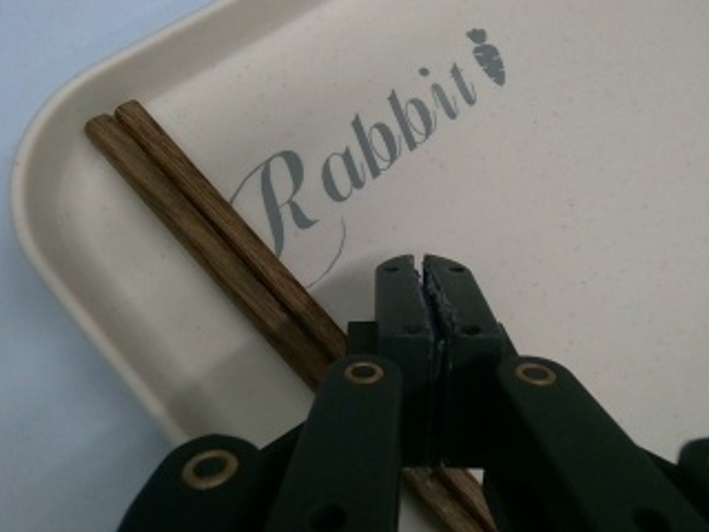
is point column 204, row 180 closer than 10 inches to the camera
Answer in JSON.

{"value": true}

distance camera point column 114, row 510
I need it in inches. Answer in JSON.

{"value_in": 3.9}

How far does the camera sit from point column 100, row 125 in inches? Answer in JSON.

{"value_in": 4.7}

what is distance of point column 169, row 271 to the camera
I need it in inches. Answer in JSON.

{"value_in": 4.5}

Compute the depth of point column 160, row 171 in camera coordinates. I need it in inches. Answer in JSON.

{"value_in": 4.7}

